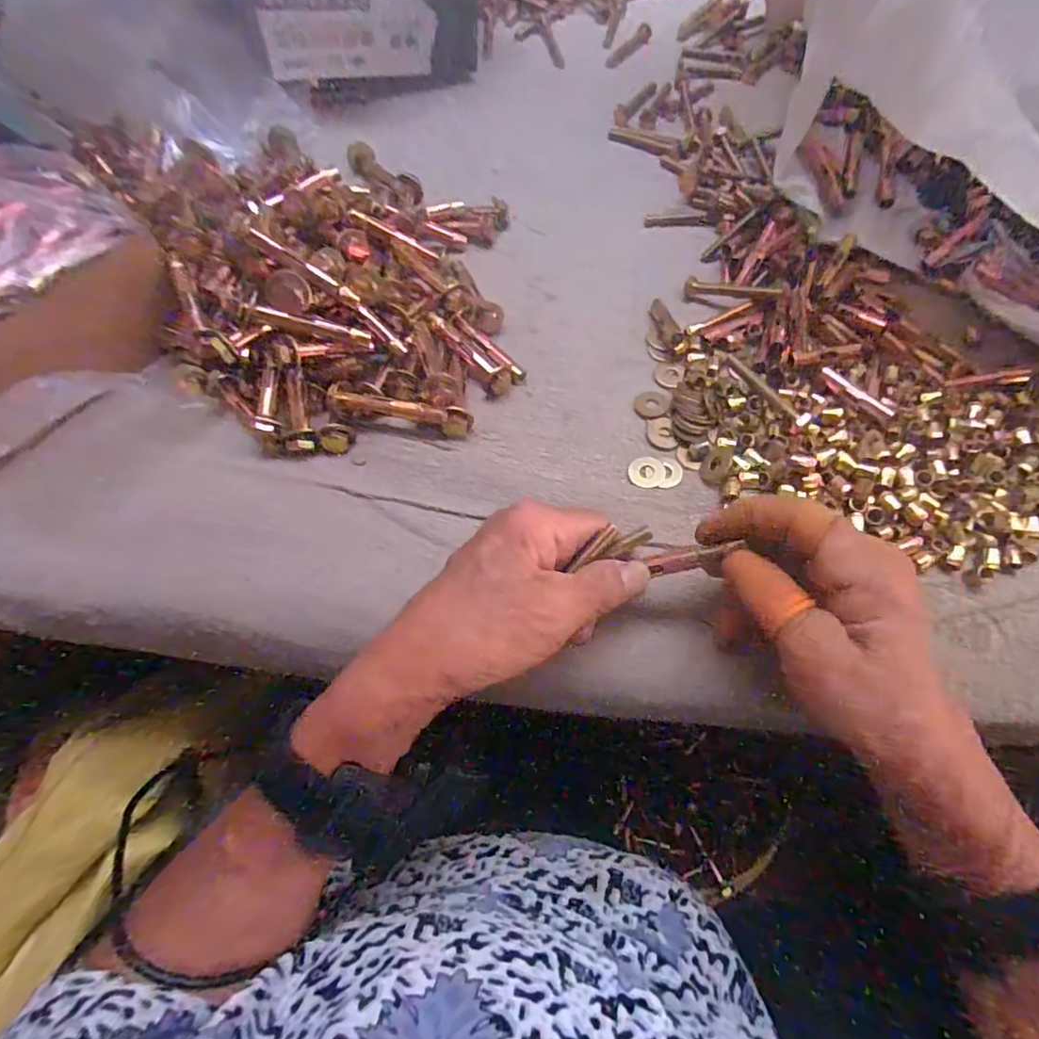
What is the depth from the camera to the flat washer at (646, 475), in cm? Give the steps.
Opposite edges: (626, 473), (665, 473)
True size across the view ~ 2.2 cm
Apparent size = 665 - 626 = 39 px
Focal length ~ 540 px
Distance = focal length * true size / apparent size = 540 * 2.2 / 39 = 30.5 cm
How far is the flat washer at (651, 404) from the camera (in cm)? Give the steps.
Opposite edges: (632, 405), (670, 405)
True size across the view ~ 2.3 cm
Apparent size = 670 - 632 = 38 px
Distance = focal length * true size / apparent size = 540 * 2.3 / 38 = 32.7 cm
